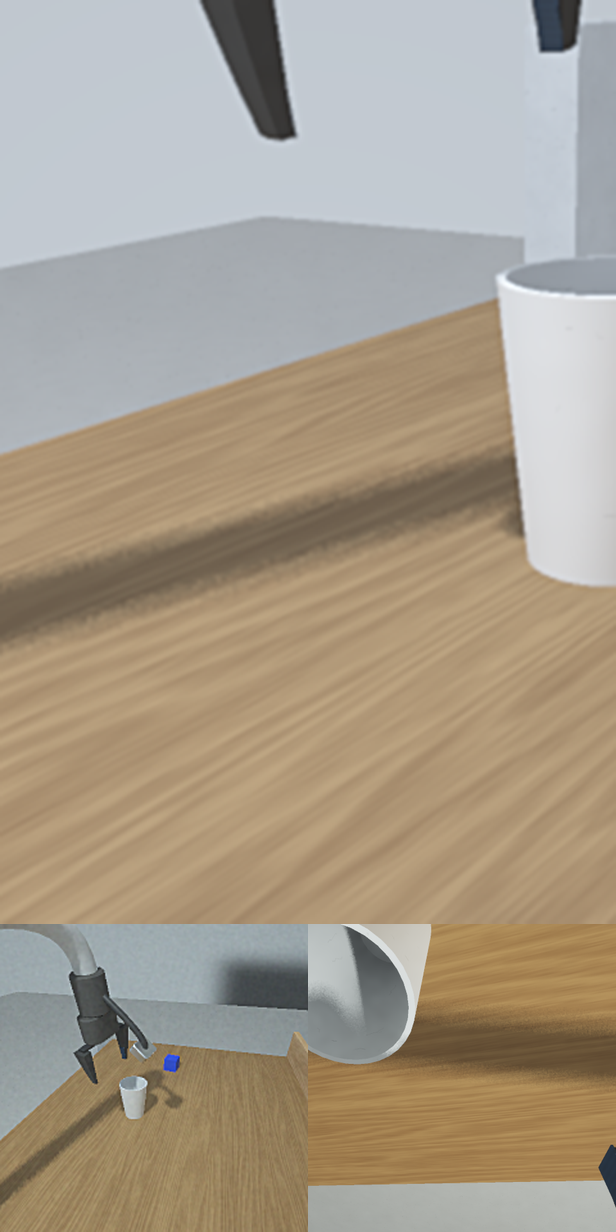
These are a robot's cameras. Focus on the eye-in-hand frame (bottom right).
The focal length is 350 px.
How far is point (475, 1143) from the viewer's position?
37.4cm

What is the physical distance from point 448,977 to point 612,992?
114mm

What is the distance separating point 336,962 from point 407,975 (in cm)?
9.0

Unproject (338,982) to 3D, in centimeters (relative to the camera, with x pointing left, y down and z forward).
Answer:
(7.6, -6.0, 21.1)

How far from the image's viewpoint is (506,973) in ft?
0.825

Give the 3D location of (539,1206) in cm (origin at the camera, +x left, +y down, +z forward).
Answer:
(-38.2, 63.4, 178.2)

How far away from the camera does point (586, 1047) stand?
0.284 metres

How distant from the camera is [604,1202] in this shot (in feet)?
5.562

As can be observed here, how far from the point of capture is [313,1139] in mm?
406

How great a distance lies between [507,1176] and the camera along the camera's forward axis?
403mm

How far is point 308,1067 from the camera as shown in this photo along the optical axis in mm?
330

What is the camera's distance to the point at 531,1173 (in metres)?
0.395

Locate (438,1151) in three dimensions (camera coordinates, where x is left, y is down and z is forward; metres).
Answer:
(0.026, 0.082, 0.390)

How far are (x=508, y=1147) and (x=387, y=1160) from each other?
0.146 metres

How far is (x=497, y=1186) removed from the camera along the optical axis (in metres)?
1.724
